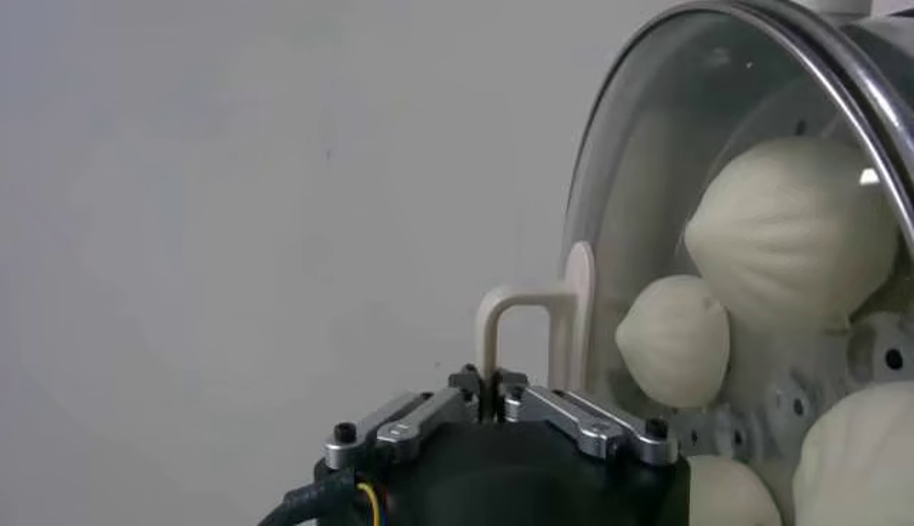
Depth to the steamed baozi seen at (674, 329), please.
Approximately 25.7 cm.

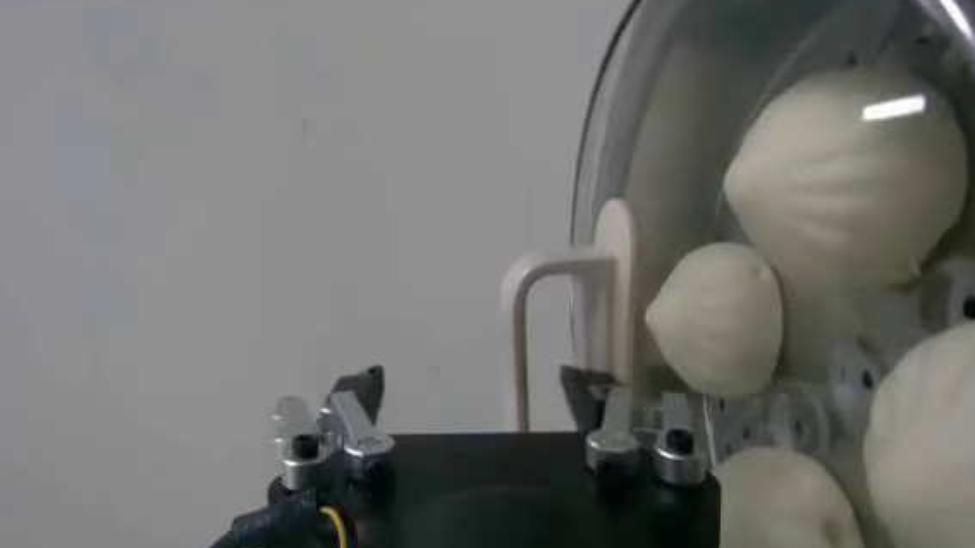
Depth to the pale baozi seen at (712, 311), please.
Approximately 26.6 cm.

